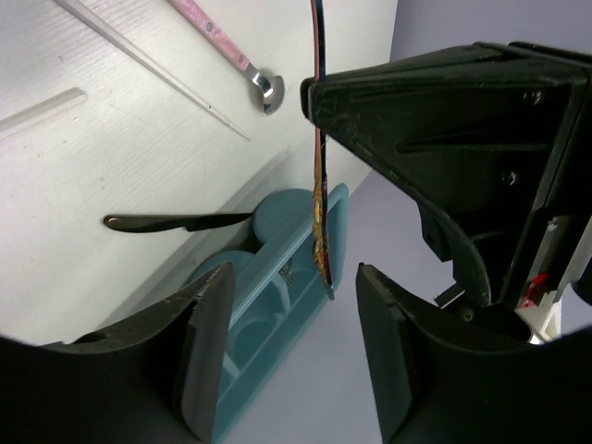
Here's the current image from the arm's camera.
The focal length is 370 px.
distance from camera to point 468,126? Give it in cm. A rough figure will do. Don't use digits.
twelve centimetres
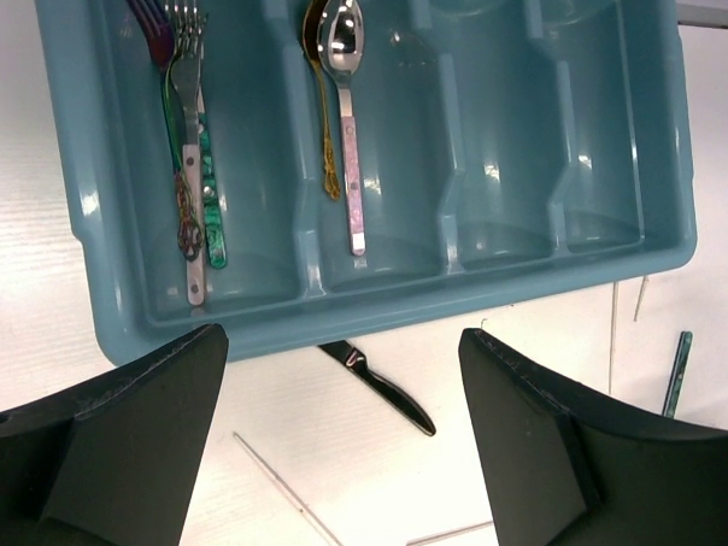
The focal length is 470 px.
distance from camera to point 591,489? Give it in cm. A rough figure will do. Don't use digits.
seven centimetres
